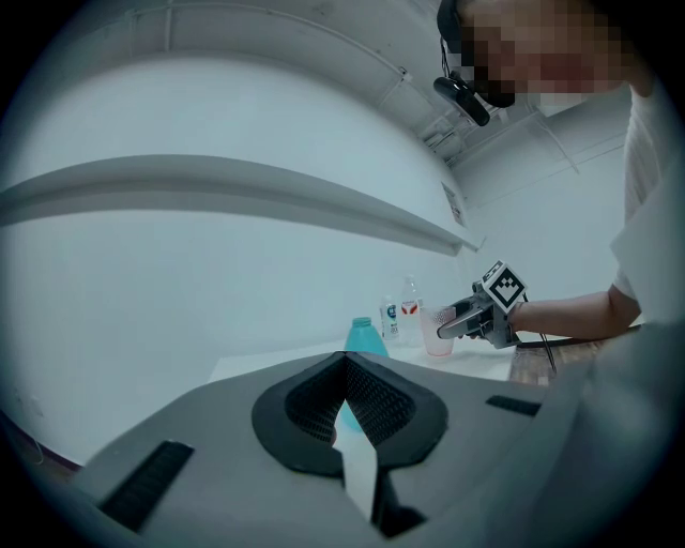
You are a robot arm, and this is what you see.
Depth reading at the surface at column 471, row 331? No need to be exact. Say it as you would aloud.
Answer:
Two hundred forty-four millimetres
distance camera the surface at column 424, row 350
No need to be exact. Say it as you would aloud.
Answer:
Four hundred eighteen millimetres
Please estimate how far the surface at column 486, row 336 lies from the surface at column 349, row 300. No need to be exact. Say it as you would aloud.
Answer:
Six hundred seventeen millimetres
